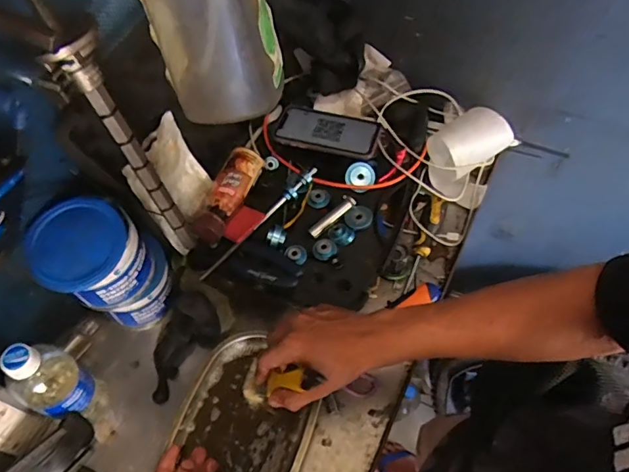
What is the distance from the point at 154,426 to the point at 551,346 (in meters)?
0.452

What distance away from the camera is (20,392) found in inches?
18.89

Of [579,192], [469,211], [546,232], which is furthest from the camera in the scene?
[546,232]

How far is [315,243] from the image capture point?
25.01 inches

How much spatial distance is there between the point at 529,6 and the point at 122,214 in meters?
0.550

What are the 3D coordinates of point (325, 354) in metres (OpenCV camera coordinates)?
(0.010, 0.119, 0.476)

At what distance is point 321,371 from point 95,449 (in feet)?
0.982

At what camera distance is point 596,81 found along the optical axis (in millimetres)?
657

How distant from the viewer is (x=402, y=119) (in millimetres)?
733

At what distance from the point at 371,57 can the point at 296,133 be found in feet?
0.612

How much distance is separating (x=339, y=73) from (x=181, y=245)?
1.135ft

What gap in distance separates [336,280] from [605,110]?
45.2 cm

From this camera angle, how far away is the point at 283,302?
25.60 inches

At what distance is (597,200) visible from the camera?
0.813 meters

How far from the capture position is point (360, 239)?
64.3cm

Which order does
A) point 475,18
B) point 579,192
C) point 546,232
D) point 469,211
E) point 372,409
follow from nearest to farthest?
point 372,409
point 475,18
point 469,211
point 579,192
point 546,232

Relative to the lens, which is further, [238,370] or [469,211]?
[469,211]

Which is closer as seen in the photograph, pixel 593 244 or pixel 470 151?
pixel 470 151

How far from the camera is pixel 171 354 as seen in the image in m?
0.610

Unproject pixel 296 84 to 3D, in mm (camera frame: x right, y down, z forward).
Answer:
(-30, -249, 787)

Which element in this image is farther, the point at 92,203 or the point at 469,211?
the point at 469,211

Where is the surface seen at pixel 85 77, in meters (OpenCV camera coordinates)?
(-0.203, -0.140, 0.421)

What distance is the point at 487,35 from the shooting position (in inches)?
26.13
